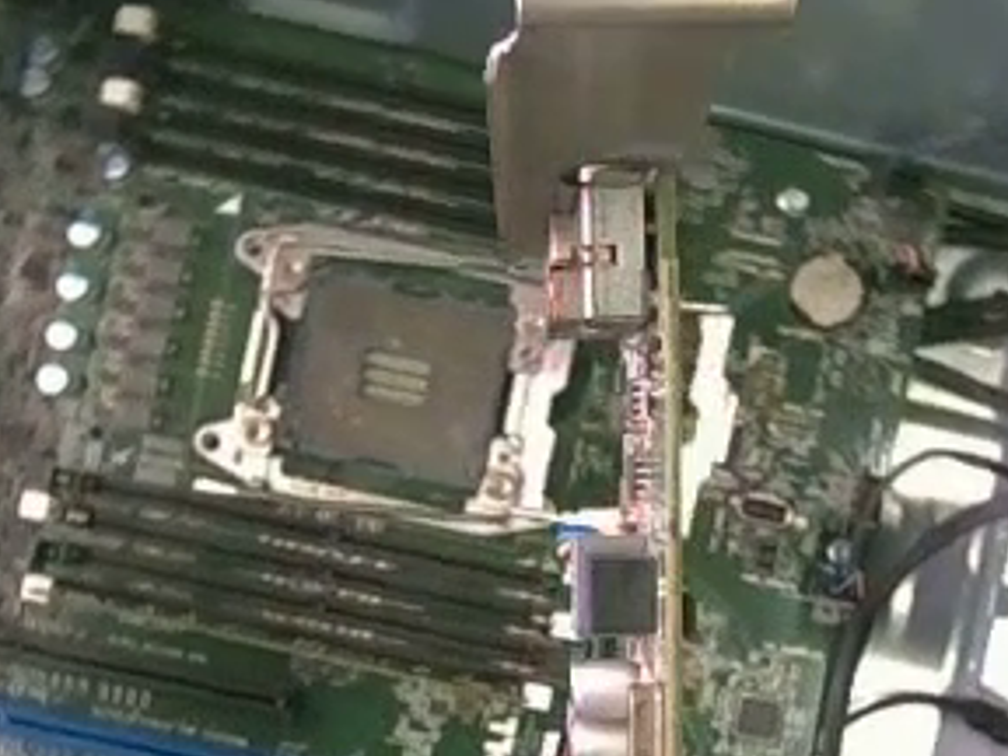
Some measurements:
Operator: A puck slides from the motherboard near column 204, row 467 horizontally toward the right border of the image. Will it go over the image's central vertical line?
Robot: yes
Operator: Which thirds line would the motherboard near column 204, row 467 have to cross the centre of the frame to reach: right or left?
Robot: right
